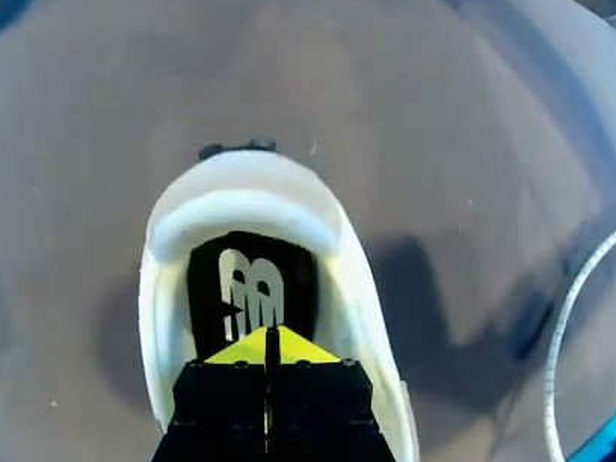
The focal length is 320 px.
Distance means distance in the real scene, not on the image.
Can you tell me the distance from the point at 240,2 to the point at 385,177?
164 millimetres

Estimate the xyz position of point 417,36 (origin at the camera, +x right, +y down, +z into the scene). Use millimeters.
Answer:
(90, -148, 206)

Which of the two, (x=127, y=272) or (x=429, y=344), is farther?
(x=429, y=344)

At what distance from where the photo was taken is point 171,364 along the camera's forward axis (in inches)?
3.69

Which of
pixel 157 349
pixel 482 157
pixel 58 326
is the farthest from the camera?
pixel 482 157

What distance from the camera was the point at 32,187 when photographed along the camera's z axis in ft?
0.525

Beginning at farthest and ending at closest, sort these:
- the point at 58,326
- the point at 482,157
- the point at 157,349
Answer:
the point at 482,157
the point at 58,326
the point at 157,349

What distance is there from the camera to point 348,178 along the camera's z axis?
0.635ft

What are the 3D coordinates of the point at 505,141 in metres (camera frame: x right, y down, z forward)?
(0.161, -0.068, 0.216)

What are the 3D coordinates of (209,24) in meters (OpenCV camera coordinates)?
(-0.066, -0.144, 0.182)

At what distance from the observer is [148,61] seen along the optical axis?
175 millimetres

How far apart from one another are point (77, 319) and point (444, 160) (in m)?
0.271

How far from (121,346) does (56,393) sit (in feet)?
0.266

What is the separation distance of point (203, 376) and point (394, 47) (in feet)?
0.769

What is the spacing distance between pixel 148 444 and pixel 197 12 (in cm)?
31.4

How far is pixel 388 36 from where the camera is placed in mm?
202

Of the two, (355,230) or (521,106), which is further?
(521,106)

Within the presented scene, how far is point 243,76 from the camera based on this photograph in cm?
18.5

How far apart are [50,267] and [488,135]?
1.091ft

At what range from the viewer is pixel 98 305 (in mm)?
168

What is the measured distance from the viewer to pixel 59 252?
16.4cm

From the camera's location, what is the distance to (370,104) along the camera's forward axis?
0.648 ft

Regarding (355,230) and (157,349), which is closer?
(157,349)
